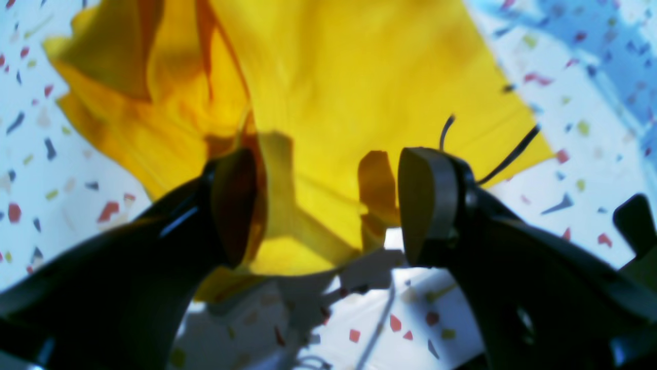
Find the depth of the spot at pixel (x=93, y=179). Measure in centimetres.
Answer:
17.7
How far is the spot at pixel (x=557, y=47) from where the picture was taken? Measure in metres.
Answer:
0.187
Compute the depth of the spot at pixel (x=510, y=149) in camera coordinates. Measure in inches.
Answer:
7.2
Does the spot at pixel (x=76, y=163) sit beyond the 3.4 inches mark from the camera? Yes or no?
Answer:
yes
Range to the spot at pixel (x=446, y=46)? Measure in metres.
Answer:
0.184
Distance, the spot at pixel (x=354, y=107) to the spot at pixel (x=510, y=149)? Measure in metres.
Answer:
0.107
